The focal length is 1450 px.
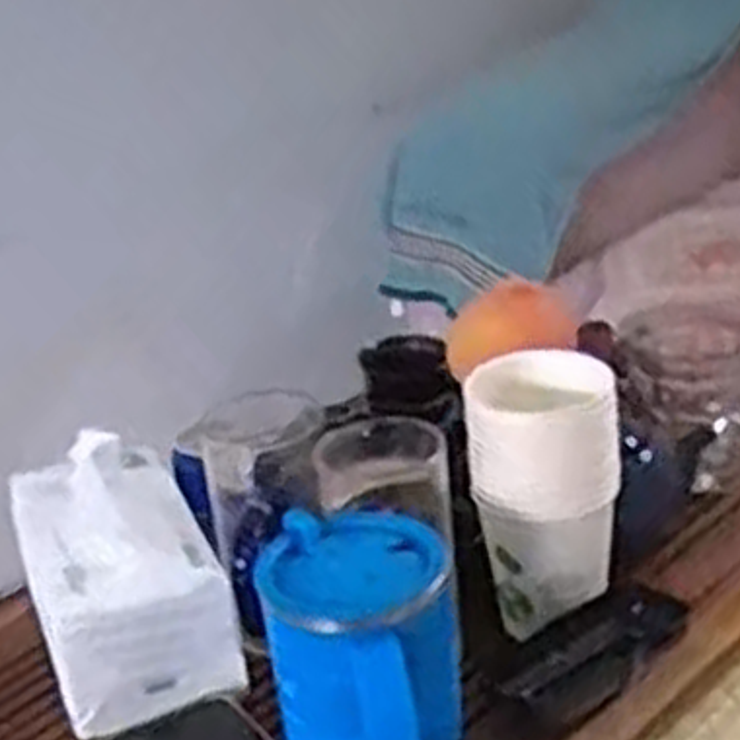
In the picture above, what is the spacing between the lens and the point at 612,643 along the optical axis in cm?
72.2

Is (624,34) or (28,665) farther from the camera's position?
(624,34)

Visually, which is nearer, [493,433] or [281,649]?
[281,649]

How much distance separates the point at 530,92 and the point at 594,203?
0.163 m

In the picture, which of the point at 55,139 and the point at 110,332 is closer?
the point at 55,139

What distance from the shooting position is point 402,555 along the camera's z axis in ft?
2.126

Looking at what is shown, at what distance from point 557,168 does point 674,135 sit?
0.188m

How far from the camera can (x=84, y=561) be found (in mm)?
684

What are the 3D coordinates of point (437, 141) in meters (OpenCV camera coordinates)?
(0.075, -0.254, 1.624)

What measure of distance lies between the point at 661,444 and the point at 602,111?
2.972 feet

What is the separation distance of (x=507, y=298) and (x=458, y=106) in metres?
0.856

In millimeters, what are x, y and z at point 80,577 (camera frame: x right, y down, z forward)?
(-137, 98, 683)

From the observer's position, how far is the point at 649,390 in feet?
2.801

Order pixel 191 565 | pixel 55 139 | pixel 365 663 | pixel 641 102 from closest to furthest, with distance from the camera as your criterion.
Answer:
pixel 365 663
pixel 191 565
pixel 55 139
pixel 641 102

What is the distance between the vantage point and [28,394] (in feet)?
4.993

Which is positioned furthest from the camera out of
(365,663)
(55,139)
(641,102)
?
(641,102)

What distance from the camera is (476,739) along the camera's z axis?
684mm

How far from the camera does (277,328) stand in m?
1.723

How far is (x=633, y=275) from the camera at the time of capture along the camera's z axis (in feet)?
5.228

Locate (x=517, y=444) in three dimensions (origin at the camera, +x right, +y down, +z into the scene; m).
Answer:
(0.072, 0.037, 0.710)

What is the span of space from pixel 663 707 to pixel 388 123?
0.983m

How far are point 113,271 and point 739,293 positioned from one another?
63.4cm

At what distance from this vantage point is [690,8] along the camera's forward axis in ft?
5.599
